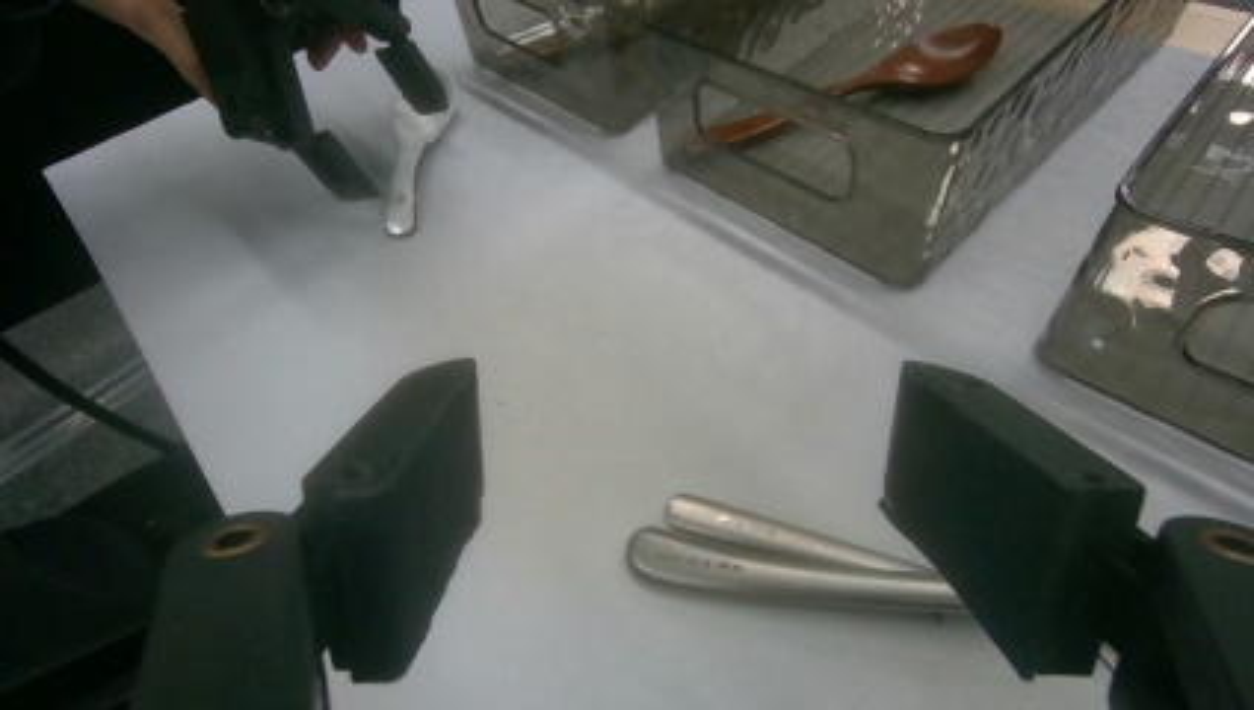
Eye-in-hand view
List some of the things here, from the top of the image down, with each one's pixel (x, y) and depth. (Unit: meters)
- brown wooden spoon: [944, 57], 0.338 m
- transparent gray plastic bin: [590, 60], 0.335 m
- transparent gray plastic bin: [885, 184], 0.241 m
- transparent gray plastic bin: [1157, 318], 0.197 m
- silver metal utensil: [711, 519], 0.222 m
- silver metal utensil: [661, 554], 0.214 m

